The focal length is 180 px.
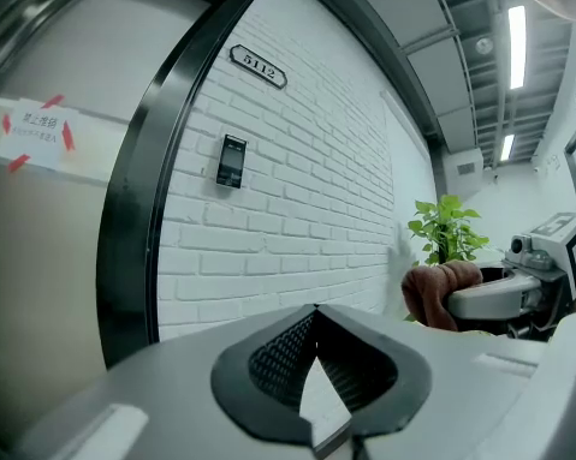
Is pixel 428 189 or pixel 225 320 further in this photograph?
pixel 428 189

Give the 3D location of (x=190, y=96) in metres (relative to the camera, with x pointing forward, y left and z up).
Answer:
(0.414, 0.285, 0.364)

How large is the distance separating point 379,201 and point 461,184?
3616mm

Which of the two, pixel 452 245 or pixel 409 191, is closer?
pixel 452 245

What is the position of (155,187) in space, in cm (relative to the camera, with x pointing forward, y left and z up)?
(36.7, 30.0, 9.0)

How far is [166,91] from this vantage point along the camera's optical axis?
363 millimetres

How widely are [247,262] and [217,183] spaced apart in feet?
0.79

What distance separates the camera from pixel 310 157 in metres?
0.73

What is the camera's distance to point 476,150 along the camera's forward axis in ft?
8.08

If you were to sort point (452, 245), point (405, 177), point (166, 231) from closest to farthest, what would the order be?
point (166, 231) < point (452, 245) < point (405, 177)

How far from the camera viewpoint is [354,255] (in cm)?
87.6

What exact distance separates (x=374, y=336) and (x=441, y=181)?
175.53 inches

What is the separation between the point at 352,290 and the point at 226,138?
0.84 m

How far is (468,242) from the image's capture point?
89.0 cm

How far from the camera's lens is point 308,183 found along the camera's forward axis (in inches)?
27.95

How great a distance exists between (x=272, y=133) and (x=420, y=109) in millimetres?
3525

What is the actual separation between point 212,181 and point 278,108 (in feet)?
1.35

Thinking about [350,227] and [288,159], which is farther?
[350,227]

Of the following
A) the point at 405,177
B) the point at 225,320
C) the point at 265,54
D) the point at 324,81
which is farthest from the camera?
the point at 405,177

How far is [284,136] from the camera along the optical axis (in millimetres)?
650

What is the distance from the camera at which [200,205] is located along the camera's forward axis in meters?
0.47

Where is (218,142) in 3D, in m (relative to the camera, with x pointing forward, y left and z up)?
(0.498, 0.213, 0.256)

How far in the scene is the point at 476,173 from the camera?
259.4 cm
